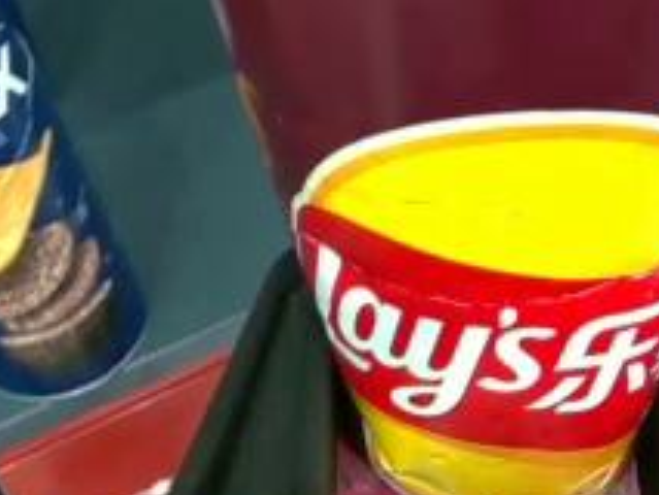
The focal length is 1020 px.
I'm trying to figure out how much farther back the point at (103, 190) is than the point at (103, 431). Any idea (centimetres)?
7.2 cm

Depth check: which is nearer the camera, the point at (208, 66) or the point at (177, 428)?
The point at (177, 428)

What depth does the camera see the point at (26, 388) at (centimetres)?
35.1 cm

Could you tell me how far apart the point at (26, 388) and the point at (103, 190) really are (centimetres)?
10.1 cm

